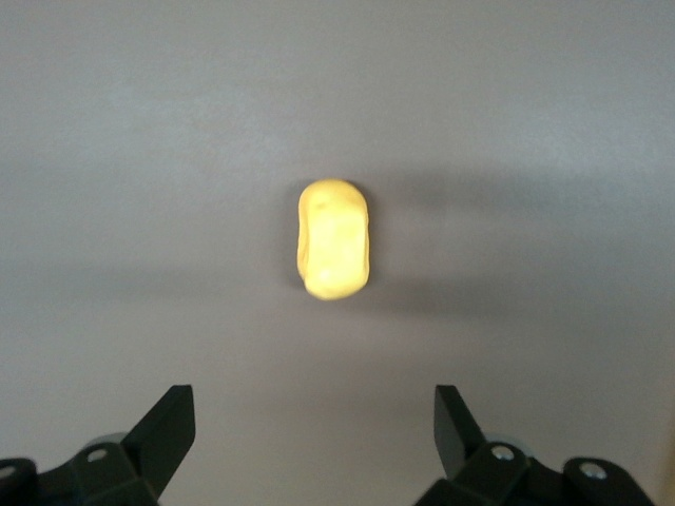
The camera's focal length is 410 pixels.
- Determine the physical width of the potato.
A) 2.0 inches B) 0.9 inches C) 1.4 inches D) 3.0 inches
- A
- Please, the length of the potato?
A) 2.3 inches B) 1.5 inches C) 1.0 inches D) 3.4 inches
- D
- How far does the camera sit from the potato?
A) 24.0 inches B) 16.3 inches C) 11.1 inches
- C
